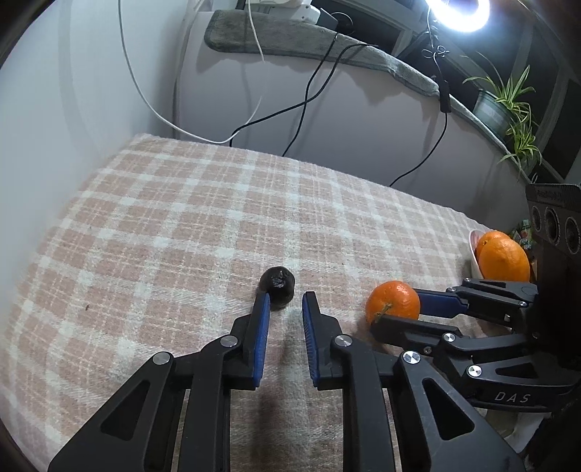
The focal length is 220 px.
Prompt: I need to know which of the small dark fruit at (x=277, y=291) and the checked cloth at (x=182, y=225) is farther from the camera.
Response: The checked cloth, by depth.

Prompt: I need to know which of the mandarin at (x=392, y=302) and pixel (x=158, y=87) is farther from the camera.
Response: Pixel (x=158, y=87), by depth.

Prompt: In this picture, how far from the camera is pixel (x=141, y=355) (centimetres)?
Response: 9.1 centimetres.

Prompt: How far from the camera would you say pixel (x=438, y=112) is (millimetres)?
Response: Its depth is about 323 millimetres.

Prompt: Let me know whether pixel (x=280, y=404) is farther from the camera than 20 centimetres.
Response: No

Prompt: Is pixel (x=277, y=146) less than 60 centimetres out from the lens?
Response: Yes

